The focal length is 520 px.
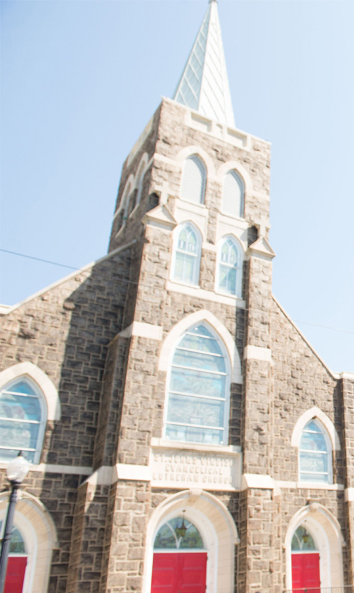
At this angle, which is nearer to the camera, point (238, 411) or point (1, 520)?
point (1, 520)

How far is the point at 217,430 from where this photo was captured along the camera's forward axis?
12.6m

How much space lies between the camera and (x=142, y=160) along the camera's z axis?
1623 cm

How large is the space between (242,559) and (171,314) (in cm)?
579

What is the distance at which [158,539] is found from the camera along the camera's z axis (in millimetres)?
11570

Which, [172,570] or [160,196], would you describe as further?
[160,196]

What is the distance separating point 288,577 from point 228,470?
3.25m

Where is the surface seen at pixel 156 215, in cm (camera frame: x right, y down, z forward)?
(-52, -209, 1348)

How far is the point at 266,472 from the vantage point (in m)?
12.4

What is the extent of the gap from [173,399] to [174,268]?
11.4 feet

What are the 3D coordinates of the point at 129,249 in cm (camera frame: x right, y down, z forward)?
(-131, -129, 1433)

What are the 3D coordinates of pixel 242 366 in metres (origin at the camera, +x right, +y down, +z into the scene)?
(1.68, 1.79, 13.47)

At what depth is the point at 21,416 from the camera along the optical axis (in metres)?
11.5

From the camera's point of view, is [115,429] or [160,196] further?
[160,196]

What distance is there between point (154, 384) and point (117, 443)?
1.54 meters

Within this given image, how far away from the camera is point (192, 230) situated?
14.5m

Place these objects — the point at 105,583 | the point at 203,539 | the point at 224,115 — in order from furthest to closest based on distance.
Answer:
the point at 224,115
the point at 203,539
the point at 105,583

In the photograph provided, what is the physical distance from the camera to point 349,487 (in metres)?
14.2

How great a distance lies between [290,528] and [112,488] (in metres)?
5.14

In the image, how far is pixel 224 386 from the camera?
518 inches

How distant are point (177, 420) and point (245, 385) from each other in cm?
202

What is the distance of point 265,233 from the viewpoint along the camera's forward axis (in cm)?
1540

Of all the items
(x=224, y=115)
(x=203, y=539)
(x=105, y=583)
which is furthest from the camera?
(x=224, y=115)
